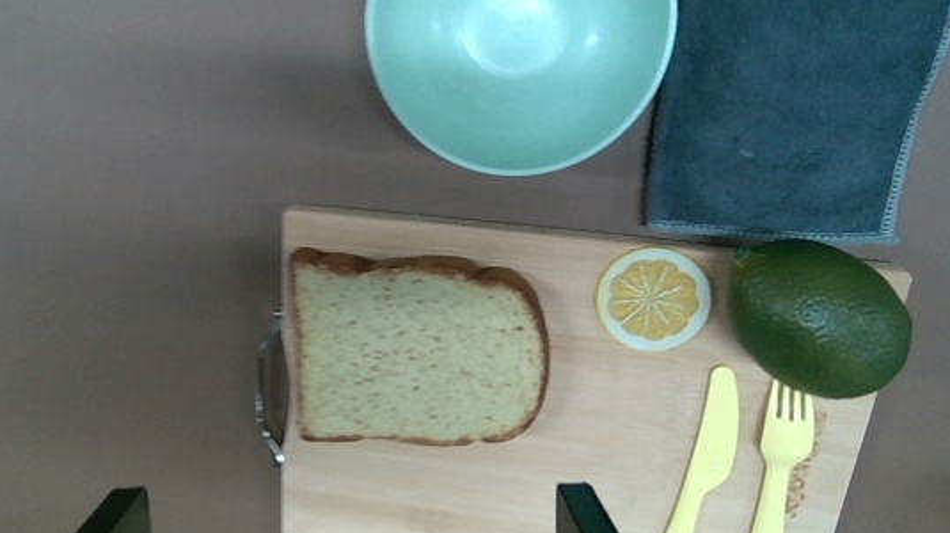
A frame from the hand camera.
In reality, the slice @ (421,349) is 14.1 centimeters wide.
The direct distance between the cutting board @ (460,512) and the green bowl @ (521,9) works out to 29.8 centimeters.
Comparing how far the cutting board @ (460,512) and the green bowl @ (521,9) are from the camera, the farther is the cutting board.
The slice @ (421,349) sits 38.3 centimeters from the camera.
